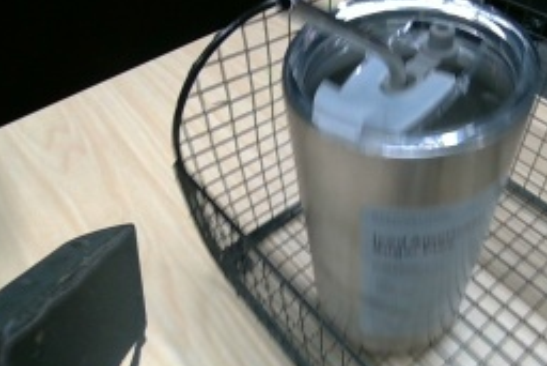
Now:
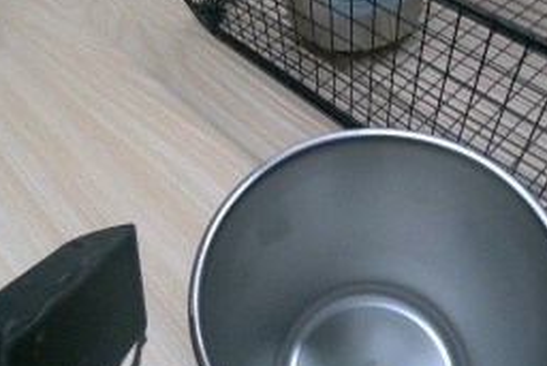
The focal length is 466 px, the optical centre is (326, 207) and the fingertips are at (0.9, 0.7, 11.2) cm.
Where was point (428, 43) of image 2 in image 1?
[468, 346]
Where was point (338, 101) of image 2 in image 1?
out of view
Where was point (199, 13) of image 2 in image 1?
[223, 262]
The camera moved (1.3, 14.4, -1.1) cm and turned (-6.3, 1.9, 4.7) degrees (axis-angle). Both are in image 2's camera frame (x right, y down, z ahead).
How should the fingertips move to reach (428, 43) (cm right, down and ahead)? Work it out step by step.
Same point in image 1: (468, 346)
Lens distortion: small
With the camera's turn undone = (468, 346) rotated by (6.3, -1.9, -4.7) degrees = (456, 280)
Shift in y = 280 - 43 = 237 px
Pixels from centre = 280 - 207 = 73 px
Depth = (focal length * move down - pixels from centre * move ahead) / shift = (466 * 14.4 - 73 * (-1.1)) / 237 = (6710.4 - (-80.3)) / 237 = 6790.7 / 237 = 28.7 cm
Right of the camera = (x - centre x) * depth / focal length = (428 - 326) * 28.7 / 466 = 6.3 cm
Down from the camera = (y - centre y) * depth / focal length = (43 - 207) * 28.7 / 466 = -10.1 cm
From the fingertips = (right, down, depth) - fingertips = (6.3, -10.1, 28.7) - (0.9, 0.7, 11.2) = (5.4, -10.8, 17.5) cm
Between the fingers? no
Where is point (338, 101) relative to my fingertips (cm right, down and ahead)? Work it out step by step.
Same point in image 1: out of view, so can't triangulate
Estimated depth ≈ 27.2 cm
Right of the camera = (x - centre x) * depth / focal length = (338 - 326) * 27.2 / 466 = 0.7 cm
Down from the camera = (y - centre y) * depth / focal length = (101 - 207) * 27.2 / 466 = -6.2 cm
From the fingertips = (right, down, depth) - fingertips = (0.7, -6.2, 27.2) - (0.9, 0.7, 11.2) = (-0.2, -6.9, 16.0) cm
Between the fingers? no
